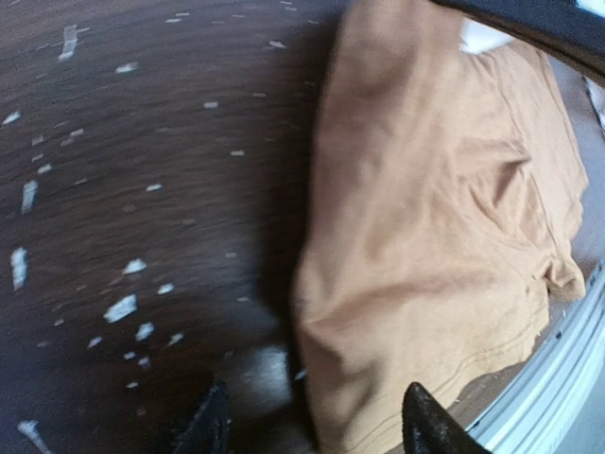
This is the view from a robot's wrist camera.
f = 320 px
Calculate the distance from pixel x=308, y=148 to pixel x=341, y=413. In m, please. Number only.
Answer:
0.098
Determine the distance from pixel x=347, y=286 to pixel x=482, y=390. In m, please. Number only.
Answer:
0.126
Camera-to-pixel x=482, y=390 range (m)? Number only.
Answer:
0.156
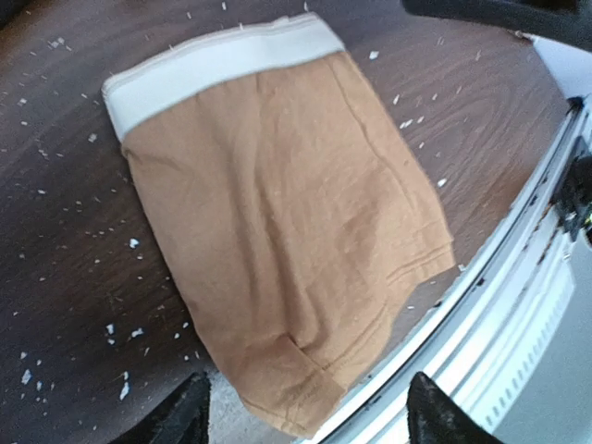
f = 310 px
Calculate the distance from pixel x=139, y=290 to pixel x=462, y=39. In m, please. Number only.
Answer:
0.383
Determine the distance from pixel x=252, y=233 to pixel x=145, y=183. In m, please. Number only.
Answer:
0.065
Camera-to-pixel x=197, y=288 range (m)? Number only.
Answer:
0.154
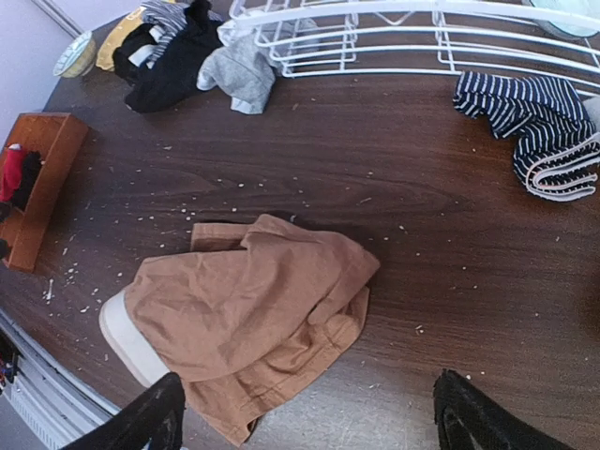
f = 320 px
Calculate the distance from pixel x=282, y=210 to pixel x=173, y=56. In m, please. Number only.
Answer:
0.258
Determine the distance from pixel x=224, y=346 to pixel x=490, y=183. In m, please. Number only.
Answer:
0.254
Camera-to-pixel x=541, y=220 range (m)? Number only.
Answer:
0.218
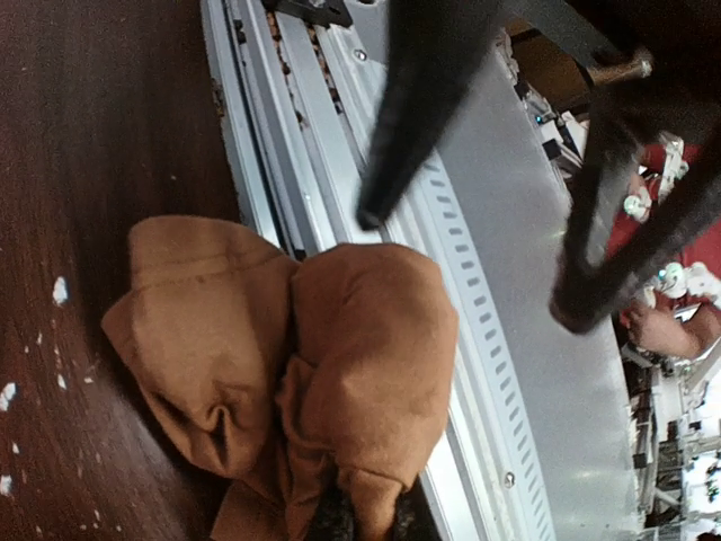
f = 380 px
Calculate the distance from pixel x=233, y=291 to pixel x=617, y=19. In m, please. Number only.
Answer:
0.128
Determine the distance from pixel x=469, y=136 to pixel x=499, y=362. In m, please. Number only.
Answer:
0.194
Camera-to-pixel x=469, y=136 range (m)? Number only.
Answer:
0.306
